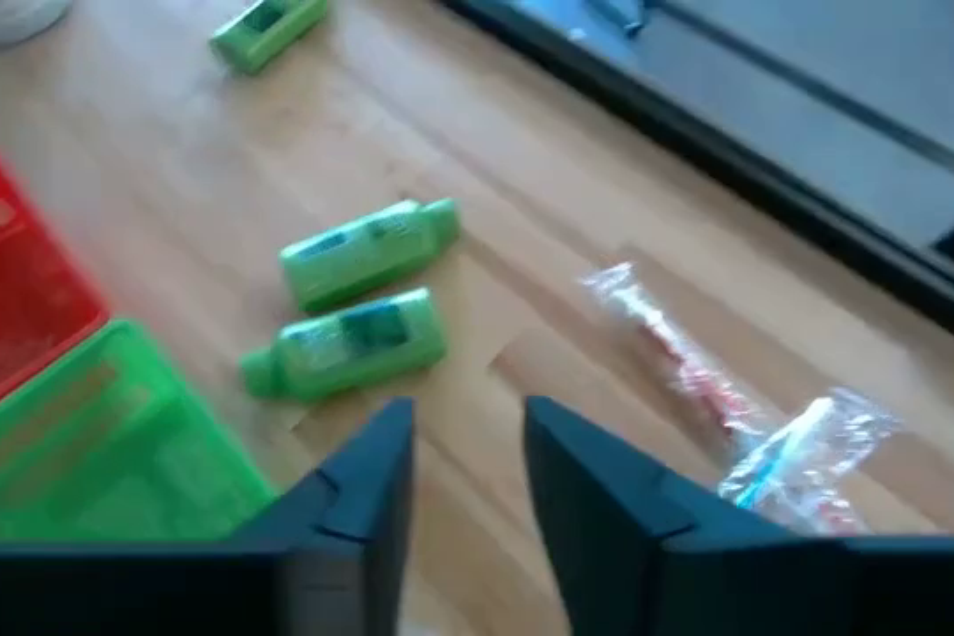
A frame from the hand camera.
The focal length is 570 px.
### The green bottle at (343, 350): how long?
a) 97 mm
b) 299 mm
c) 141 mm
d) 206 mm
a)

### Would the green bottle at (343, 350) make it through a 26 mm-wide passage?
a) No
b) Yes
a)

